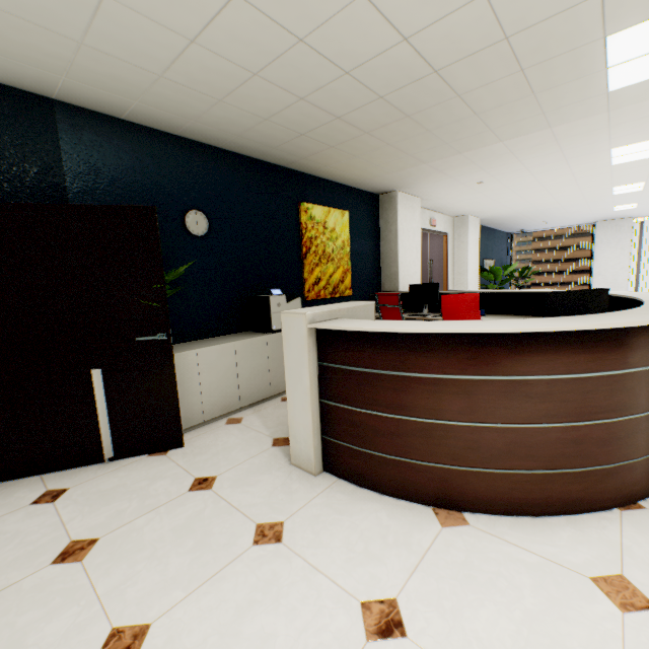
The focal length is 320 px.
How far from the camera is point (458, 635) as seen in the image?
1.28 m

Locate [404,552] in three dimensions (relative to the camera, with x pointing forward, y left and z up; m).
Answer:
(1.68, -0.41, -1.18)

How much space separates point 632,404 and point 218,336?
12.1ft

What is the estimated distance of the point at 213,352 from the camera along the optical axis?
3.34 meters

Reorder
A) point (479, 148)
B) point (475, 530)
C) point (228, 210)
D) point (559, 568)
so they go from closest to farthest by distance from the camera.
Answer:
point (559, 568) < point (475, 530) < point (228, 210) < point (479, 148)

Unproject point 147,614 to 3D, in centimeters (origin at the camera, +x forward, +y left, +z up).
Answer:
(143, 78, -128)

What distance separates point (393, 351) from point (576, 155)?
4949 mm

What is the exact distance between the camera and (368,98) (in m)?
2.91

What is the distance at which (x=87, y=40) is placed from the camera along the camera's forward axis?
2068 millimetres

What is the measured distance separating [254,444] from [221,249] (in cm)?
229

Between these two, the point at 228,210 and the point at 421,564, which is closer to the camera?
the point at 421,564

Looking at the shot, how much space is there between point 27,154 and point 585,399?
427cm

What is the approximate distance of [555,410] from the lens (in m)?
1.79

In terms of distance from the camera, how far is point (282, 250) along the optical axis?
461 centimetres

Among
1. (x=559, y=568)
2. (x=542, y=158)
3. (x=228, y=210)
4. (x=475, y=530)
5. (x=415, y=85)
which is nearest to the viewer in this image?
(x=559, y=568)

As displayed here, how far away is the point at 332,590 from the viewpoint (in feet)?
4.90

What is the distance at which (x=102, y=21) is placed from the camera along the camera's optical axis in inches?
76.1

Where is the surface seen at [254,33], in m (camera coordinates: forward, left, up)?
(2.09, 0.45, 1.87)

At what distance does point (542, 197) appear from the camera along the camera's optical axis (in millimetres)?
7293

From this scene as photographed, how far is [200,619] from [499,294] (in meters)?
5.22

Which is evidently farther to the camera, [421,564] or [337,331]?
[337,331]

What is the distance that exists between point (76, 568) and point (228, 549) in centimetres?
77

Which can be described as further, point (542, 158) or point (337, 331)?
point (542, 158)
